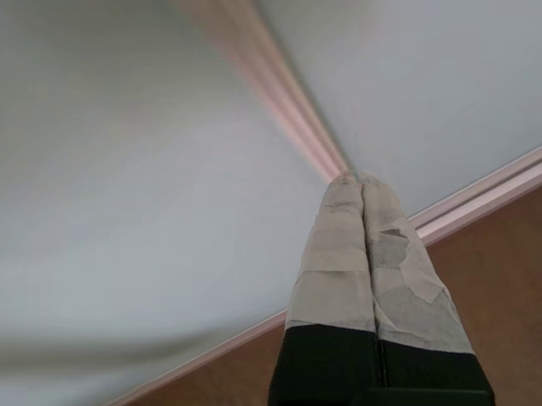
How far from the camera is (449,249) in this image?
84.8 cm

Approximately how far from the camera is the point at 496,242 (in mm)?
827

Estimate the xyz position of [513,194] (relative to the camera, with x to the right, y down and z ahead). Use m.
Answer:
(0.477, -0.018, 0.773)

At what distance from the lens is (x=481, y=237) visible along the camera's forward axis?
2.744 feet

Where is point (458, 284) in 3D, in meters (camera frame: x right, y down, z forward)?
(0.390, 0.169, 0.826)

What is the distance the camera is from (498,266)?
2.670 feet

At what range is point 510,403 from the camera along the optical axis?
748 mm

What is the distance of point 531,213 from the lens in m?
0.821

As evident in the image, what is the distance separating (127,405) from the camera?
3.185 ft

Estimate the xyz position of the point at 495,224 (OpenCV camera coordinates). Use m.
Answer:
(0.476, 0.044, 0.835)

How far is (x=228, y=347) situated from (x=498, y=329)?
1.866 ft

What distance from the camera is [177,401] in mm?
943

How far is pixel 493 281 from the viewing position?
0.809 m

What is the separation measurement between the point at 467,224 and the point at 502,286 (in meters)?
0.144
